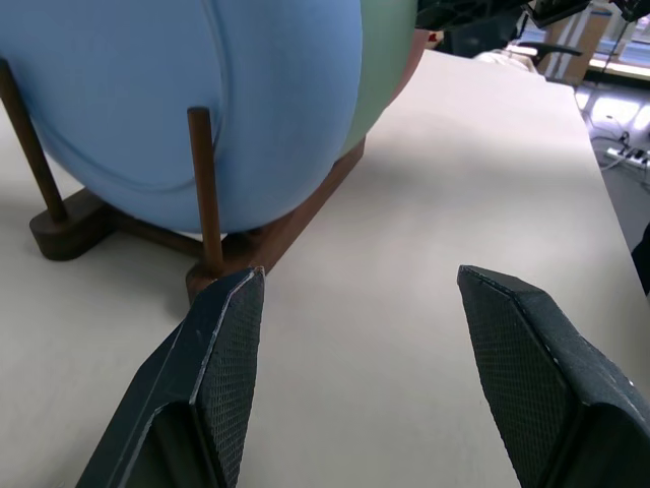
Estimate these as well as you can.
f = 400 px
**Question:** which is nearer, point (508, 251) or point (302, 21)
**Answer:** point (302, 21)

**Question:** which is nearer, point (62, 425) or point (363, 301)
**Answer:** point (62, 425)

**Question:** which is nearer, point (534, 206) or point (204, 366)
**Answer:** point (204, 366)

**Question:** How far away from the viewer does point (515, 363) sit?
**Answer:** approx. 2.9 inches

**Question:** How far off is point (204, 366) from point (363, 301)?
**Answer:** approx. 5.8 inches

